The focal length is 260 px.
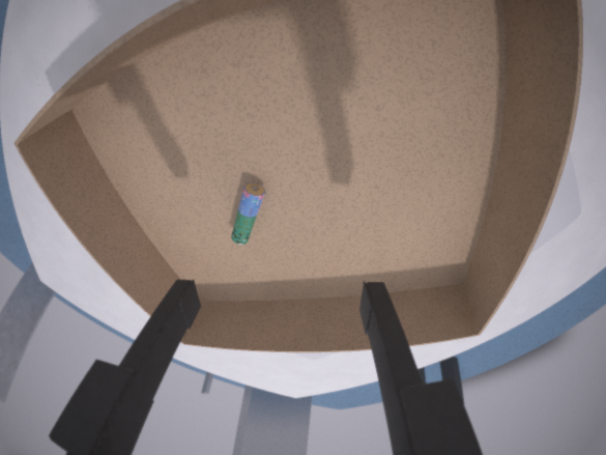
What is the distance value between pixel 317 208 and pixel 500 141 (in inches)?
5.45

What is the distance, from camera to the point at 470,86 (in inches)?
4.50

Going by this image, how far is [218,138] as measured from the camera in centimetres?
15.4

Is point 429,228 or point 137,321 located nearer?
point 429,228

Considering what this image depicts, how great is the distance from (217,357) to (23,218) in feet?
1.412

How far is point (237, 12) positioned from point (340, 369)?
502 mm

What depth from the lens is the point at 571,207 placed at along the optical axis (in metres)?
0.154

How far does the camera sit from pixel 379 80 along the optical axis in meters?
0.122

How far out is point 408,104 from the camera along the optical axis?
12.9 centimetres

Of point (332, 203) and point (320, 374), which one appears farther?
point (320, 374)

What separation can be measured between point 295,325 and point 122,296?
0.944ft

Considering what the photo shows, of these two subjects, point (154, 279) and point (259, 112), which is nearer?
point (259, 112)

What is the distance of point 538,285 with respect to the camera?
232mm

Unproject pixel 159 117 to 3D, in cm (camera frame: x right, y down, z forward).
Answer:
(-9.4, -7.3, 14.4)

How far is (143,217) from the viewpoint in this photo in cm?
20.5

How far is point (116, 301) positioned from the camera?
0.346 metres

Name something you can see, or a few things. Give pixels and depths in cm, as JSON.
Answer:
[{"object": "battery", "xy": [247, 212], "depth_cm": 17.4}, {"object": "bin", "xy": [337, 146], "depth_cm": 15.2}]

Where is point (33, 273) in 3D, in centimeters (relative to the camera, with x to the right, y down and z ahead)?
(-219.3, 34.6, 129.3)
